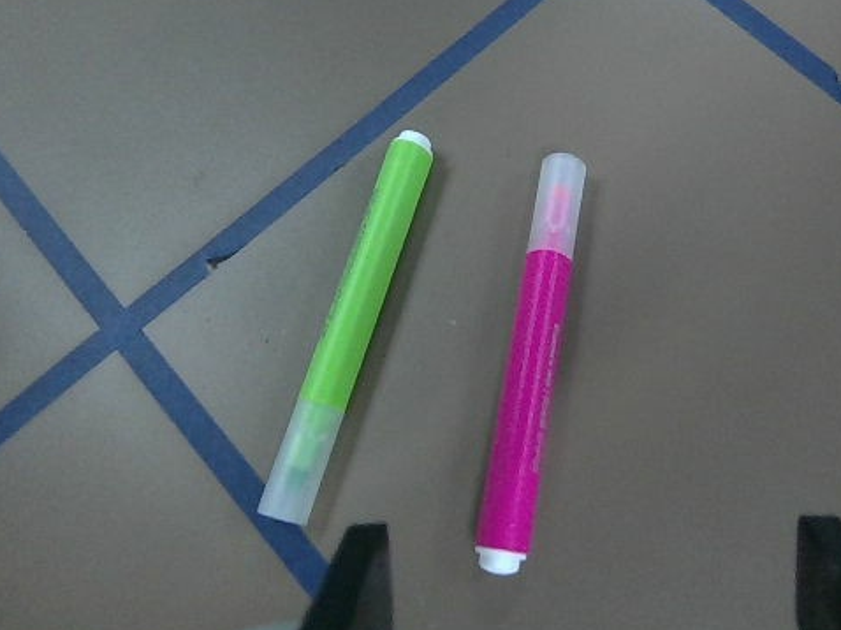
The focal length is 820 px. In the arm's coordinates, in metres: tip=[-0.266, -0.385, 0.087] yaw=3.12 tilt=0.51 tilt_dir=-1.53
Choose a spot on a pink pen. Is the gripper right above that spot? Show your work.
Pink pen: pixel (504, 532)
Where the gripper would land: (584, 571)
Error right in the image ≈ -0.023 m
Error up in the image ≈ 0.011 m
Image right, in the arm's axes = (cos(yaw), sin(yaw)) = (cos(3.12), sin(3.12)) = (-1.000, 0.022)
Image up, in the arm's axes = (-sin(yaw), cos(yaw)) = (-0.022, -1.000)
Move = error right × image right + error up × image up = -0.023 × (-1.000, 0.022) + 0.011 × (-0.022, -1.000) = (0.023, -0.012) m
New position = tip + move = (-0.266, -0.385) + (0.023, -0.012) = (-0.243, -0.397) m
Distance to move = √(0.023² + (-0.012)²) = 0.026 m
Lined up (within 0.02 m)? 0.026 ≥ 0.02, so no
